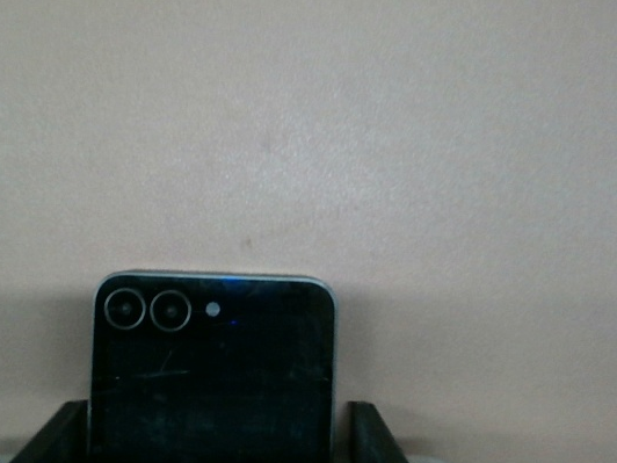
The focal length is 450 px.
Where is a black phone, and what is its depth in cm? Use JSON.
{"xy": [211, 405], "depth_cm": 13.0}
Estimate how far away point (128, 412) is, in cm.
13.0
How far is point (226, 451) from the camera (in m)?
0.130
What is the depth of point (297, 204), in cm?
14.7
